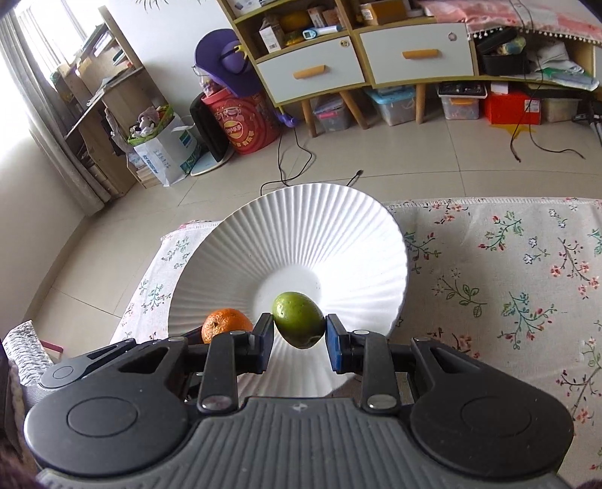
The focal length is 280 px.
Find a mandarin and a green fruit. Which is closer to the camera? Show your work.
Mandarin: pixel (226, 324), depth ≈ 16.7 cm
Green fruit: pixel (299, 319), depth ≈ 13.0 cm
Depths: 13.0 < 16.7
Closer: green fruit
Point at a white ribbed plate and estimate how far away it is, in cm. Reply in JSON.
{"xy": [301, 233], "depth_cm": 25.9}
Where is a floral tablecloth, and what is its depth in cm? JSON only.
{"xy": [508, 286], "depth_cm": 16.8}
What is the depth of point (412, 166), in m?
0.780
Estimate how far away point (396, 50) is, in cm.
67.4
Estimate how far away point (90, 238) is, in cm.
157.8
